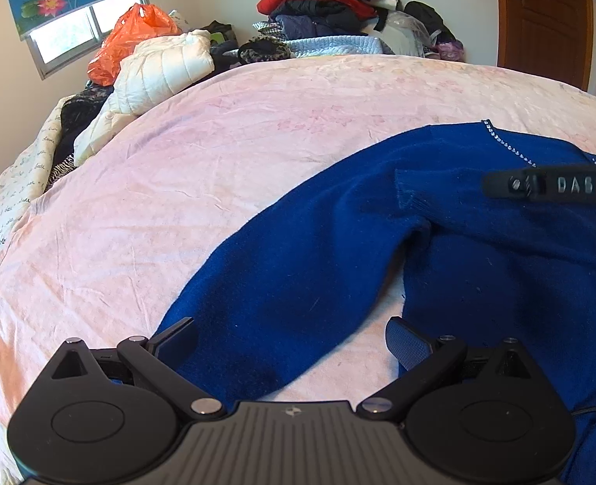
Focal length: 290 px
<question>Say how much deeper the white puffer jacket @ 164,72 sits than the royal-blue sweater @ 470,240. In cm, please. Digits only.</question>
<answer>39.9</answer>
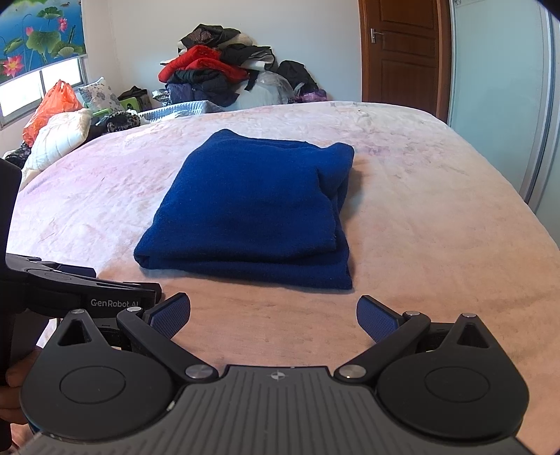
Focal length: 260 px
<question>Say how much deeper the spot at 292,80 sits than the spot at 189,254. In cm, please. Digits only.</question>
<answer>166.3</answer>
